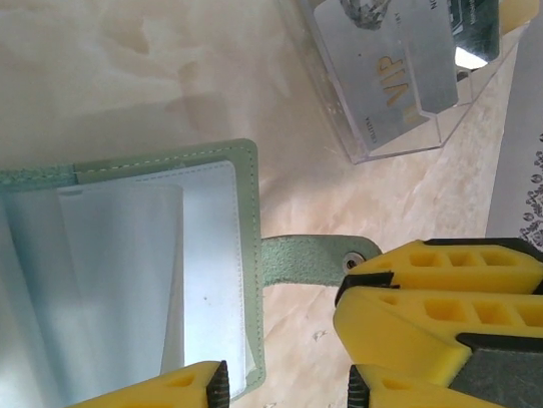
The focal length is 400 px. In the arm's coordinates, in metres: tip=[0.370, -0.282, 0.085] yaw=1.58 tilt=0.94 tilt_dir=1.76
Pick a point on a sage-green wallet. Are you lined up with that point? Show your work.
Sage-green wallet: pixel (123, 276)
Where the gripper would land if lowered vertically: (144, 310)
Error right in the picture ≈ -0.005 m
Error up in the picture ≈ 0.014 m
Picture right, in the arm's axes = (cos(yaw), sin(yaw)) = (cos(1.58), sin(1.58)) = (-0.009, 1.000)
Picture up, in the arm's axes = (-sin(yaw), cos(yaw)) = (-1.000, -0.009)
Move = error right * picture right + error up * picture up = -0.005 * (-0.009, 1.000) + 0.014 * (-1.000, -0.009) = (-0.014, -0.005) m
New position = tip + move = (0.370, -0.282) + (-0.014, -0.005) = (0.356, -0.287) m
Length of the move = sqrt((-0.014)^2 + (-0.005)^2) = 0.015 m
Lined up (within 0.02 m)? 0.015 < 0.02, so yes
